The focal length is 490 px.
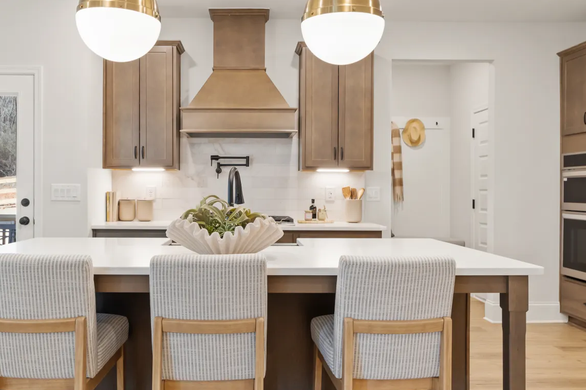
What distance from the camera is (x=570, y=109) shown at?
14.7ft

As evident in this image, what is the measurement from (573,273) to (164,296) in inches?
157

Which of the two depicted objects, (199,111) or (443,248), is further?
(199,111)

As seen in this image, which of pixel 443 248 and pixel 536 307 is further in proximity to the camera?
pixel 536 307

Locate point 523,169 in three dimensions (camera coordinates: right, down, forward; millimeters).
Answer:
(2107, -239, 4651)

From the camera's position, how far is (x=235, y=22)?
13.5ft

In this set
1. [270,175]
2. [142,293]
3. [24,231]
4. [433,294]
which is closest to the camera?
[433,294]

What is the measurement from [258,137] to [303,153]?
463 millimetres

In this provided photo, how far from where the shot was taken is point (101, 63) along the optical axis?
3.71 metres

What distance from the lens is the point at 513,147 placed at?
4.64 metres

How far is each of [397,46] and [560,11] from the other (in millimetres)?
1358

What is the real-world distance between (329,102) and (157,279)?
282cm

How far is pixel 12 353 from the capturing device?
1.63 metres

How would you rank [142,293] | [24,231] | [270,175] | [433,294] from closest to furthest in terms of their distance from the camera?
[433,294]
[142,293]
[24,231]
[270,175]

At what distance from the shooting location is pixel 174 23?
4.26m

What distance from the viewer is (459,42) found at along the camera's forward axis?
4553 mm

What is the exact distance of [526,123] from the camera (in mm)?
4643

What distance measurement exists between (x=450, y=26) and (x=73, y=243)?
3.79m

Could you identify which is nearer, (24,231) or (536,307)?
(24,231)

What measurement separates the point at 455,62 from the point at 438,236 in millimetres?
2444

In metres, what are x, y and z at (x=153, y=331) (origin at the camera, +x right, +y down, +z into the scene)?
(-0.48, 0.47, 1.64)

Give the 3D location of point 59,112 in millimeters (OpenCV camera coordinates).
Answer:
(-1794, -636, 3573)

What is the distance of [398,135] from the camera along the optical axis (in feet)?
20.3
